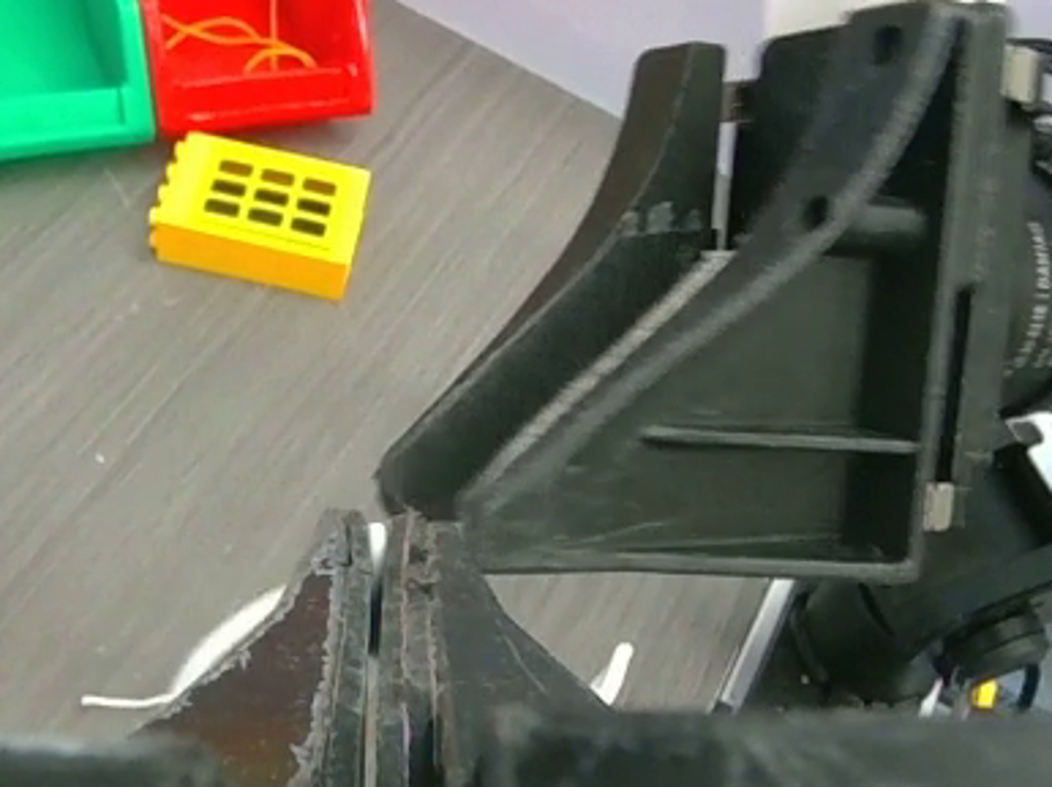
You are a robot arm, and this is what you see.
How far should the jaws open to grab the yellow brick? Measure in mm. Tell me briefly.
For the yellow brick, the width is 70 mm.
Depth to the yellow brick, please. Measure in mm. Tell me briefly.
The camera is separated from the yellow brick by 590 mm.
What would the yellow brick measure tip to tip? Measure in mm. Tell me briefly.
Based on the photo, the length of the yellow brick is estimated at 100 mm.
